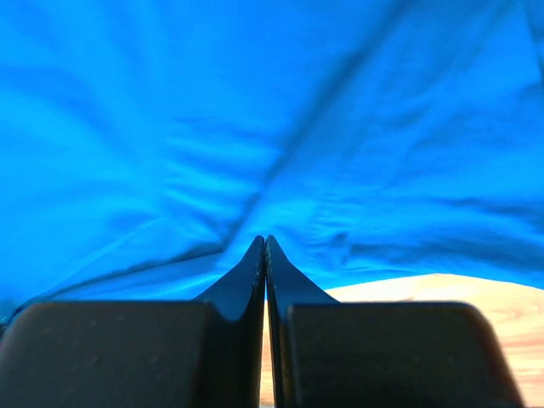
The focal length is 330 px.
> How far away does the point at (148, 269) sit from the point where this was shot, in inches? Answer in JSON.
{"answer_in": 10.7}
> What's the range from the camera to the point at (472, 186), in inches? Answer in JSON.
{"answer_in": 5.7}
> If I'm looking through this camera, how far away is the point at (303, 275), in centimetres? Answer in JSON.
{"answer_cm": 10.0}
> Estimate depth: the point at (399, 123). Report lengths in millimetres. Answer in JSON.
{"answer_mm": 134}
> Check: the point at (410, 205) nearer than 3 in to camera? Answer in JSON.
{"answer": false}
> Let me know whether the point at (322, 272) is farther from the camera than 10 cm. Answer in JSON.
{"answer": true}
